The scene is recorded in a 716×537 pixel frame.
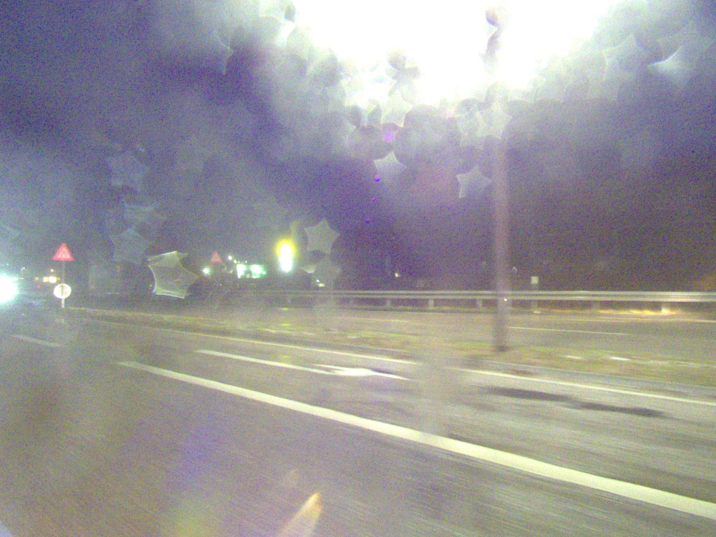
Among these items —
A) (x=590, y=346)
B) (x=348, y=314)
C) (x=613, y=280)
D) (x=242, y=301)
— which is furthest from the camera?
(x=242, y=301)

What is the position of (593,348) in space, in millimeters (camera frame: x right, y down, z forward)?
(4279, 1404, 8874)

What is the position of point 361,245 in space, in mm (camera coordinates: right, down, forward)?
(253, -1928, 41524)

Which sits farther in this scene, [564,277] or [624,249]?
[624,249]

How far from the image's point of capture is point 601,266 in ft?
63.1

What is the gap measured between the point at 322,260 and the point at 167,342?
6579 centimetres

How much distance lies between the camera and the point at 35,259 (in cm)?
2080

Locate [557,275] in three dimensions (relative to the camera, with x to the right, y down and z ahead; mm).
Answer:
(8114, 283, 19836)

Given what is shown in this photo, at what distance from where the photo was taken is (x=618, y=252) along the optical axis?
23.1 m

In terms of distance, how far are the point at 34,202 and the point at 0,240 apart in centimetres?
202

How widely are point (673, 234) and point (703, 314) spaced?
636cm

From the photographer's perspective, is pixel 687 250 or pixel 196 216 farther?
pixel 196 216

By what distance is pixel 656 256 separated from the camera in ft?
67.8

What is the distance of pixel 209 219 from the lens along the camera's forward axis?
2767 centimetres

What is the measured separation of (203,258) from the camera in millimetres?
27716

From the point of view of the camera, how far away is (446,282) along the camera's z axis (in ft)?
89.1

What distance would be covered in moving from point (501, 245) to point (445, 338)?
2.32m

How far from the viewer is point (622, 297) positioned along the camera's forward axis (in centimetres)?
1604

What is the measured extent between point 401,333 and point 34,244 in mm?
17573

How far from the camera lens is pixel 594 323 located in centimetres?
1328

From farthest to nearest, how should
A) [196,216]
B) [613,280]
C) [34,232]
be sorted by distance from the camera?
[196,216]
[34,232]
[613,280]

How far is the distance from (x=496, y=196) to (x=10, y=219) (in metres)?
20.9

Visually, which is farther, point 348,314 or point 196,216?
point 196,216
